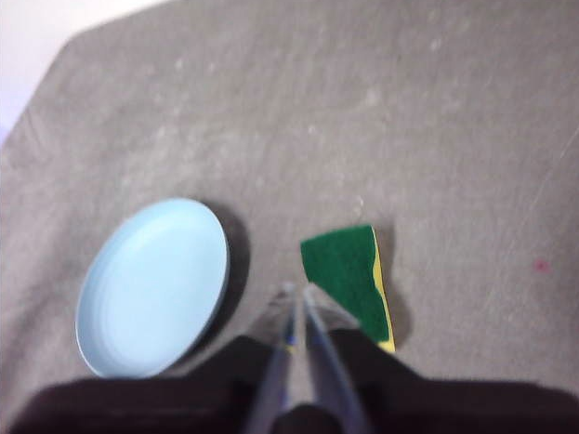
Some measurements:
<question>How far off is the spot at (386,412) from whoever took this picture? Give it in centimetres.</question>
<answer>I'd estimate 5.3 centimeters.</answer>
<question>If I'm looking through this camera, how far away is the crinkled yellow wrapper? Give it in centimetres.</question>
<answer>I don't see a crinkled yellow wrapper.</answer>
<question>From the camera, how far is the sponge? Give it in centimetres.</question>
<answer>About 34.0 centimeters from the camera.</answer>
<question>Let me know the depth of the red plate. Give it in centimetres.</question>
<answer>This photo doesn't show any red plate.</answer>
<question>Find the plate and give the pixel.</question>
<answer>(151,285)</answer>
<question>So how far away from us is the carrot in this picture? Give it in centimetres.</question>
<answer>I can't see the carrot here.</answer>
